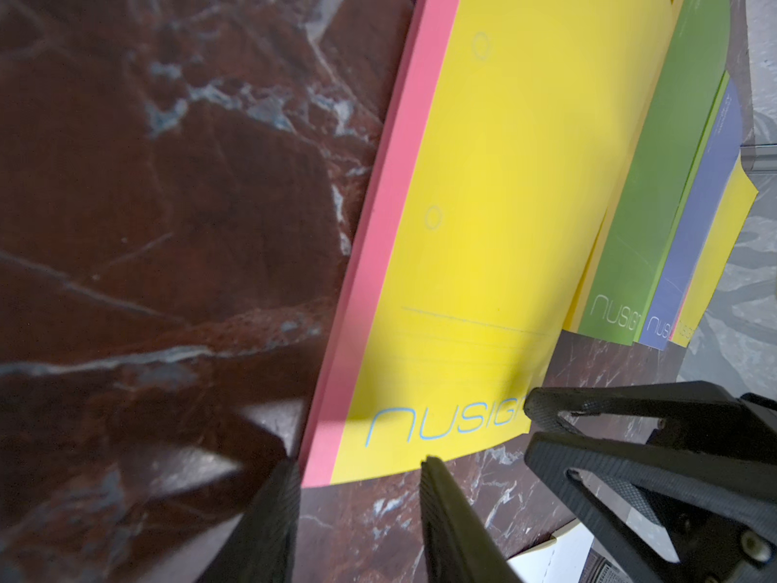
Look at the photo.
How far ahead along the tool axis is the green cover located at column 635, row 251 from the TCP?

~5.6 inches

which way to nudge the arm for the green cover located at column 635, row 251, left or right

right

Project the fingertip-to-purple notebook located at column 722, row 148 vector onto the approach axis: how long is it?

~10.2 inches

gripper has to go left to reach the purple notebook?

no

